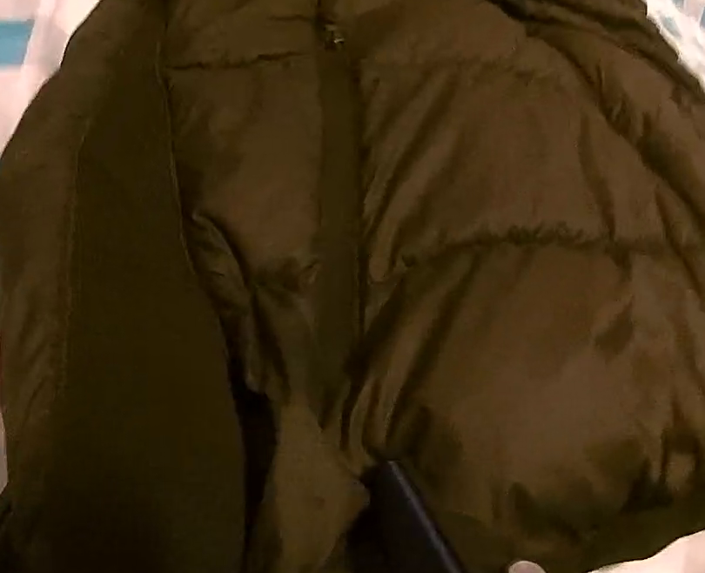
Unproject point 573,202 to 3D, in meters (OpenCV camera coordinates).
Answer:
(0.101, -0.038, 0.226)

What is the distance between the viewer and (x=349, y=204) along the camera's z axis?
20.0 cm

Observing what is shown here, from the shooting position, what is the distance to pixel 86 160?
0.14 metres

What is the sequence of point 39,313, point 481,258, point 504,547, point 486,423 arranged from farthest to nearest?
point 481,258, point 486,423, point 39,313, point 504,547

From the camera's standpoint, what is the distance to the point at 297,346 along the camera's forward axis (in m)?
0.15

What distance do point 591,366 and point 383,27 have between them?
0.21 meters

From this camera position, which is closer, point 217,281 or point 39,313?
point 39,313

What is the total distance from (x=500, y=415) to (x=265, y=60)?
0.18 meters

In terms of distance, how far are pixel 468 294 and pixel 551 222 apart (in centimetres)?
6.3

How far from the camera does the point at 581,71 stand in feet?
1.11

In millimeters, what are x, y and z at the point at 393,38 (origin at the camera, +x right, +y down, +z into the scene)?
(29, -135, 274)

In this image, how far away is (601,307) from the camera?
193 millimetres

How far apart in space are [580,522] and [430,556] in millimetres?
104

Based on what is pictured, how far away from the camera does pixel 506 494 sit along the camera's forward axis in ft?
0.48

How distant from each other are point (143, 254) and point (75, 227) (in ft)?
0.07

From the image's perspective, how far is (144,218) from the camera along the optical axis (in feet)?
0.49

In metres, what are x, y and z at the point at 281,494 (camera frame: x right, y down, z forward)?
(-0.014, 0.046, 0.113)

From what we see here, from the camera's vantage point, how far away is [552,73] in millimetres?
303

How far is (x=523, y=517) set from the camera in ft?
0.49

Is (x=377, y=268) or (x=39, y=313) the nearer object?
(x=39, y=313)

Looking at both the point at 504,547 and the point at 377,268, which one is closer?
the point at 504,547

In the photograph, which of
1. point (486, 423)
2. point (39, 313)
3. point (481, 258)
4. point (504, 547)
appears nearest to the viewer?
point (504, 547)
